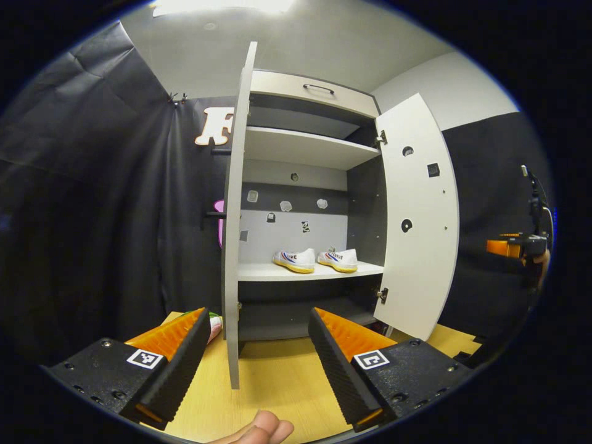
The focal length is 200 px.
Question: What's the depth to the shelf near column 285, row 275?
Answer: About 47.7 cm

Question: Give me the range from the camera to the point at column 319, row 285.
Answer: About 73.5 cm

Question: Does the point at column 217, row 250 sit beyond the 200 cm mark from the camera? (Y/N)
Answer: N

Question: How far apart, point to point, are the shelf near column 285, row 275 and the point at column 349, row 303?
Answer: About 34.7 cm

